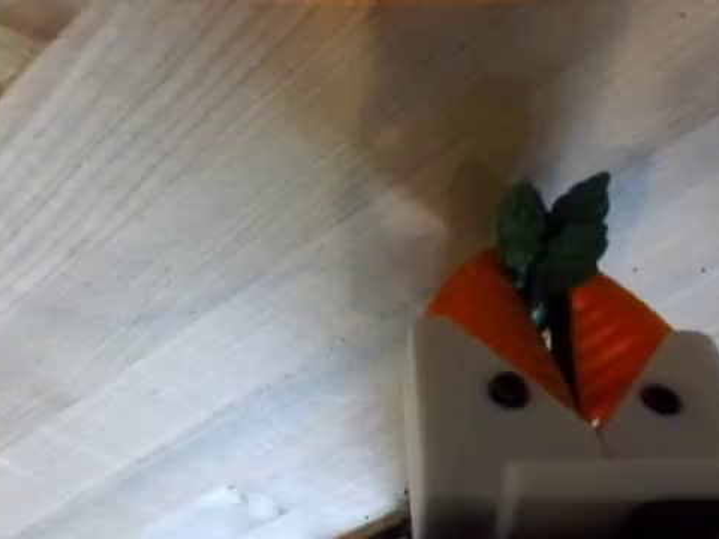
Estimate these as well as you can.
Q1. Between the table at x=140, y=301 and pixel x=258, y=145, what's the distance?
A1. 7.5 centimeters

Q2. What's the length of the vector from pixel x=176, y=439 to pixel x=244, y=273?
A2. 9.5 centimeters

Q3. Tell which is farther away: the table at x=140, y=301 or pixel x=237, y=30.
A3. The table at x=140, y=301

